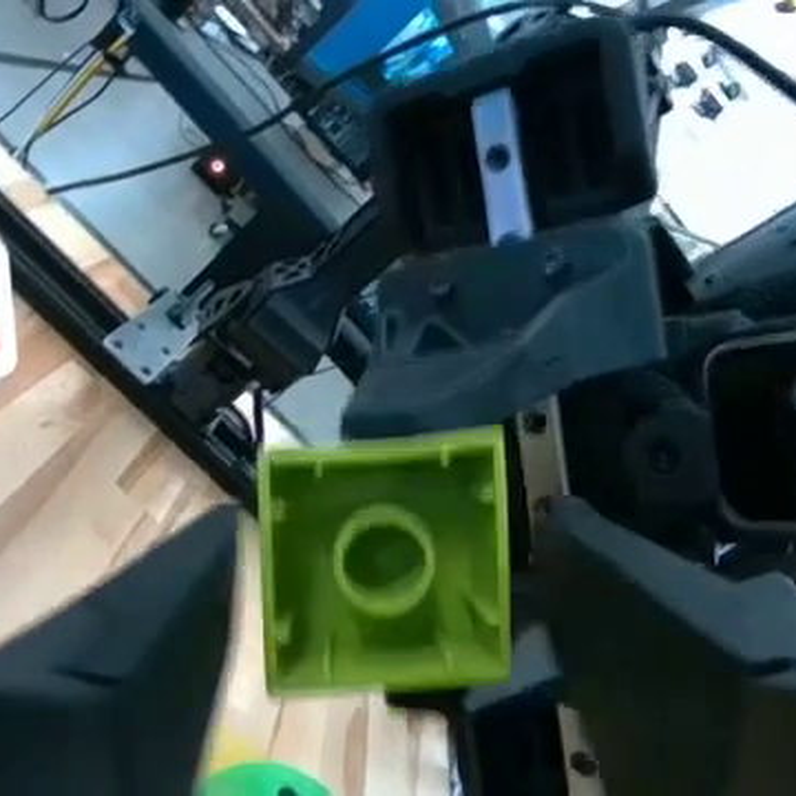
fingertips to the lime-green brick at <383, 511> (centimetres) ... 0.7
